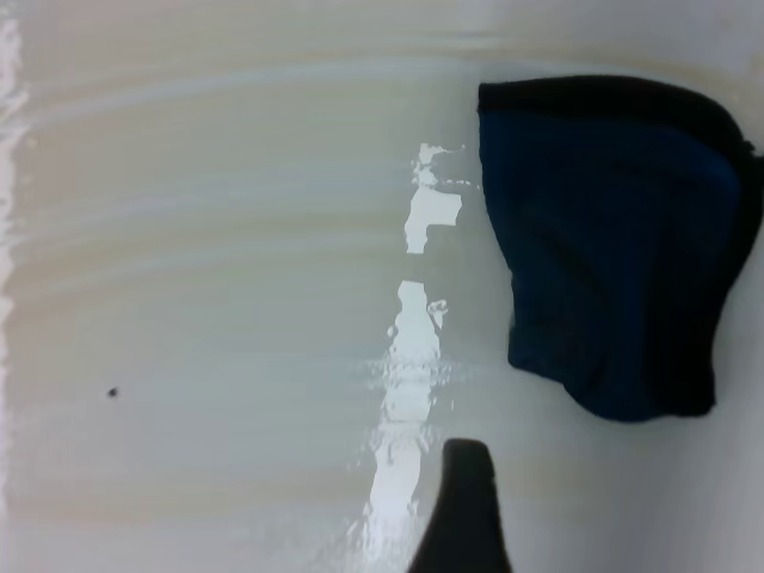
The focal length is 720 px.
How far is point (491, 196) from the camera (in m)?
0.273
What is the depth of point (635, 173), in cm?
27.2
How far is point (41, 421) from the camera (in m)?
0.312
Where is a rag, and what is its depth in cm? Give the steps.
Location: (615, 239)
Opposite edges: (617, 77), (634, 422)
Span in the image = sqrt((634 - 617)^2 + (422 - 77)^2) = 345 px
True span ≈ 13.2 cm
Depth = focal length * true span / span in the image = 720 * 13.2 / 345 = 27.5 cm
